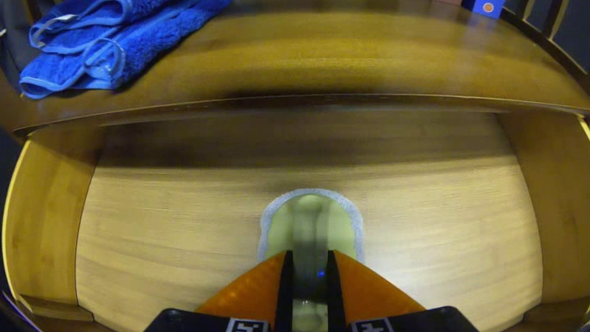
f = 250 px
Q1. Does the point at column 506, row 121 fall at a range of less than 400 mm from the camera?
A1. Yep

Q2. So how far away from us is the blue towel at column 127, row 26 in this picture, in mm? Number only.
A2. 113

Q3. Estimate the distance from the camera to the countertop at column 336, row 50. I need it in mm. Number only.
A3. 122

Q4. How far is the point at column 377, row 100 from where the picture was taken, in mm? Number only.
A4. 103

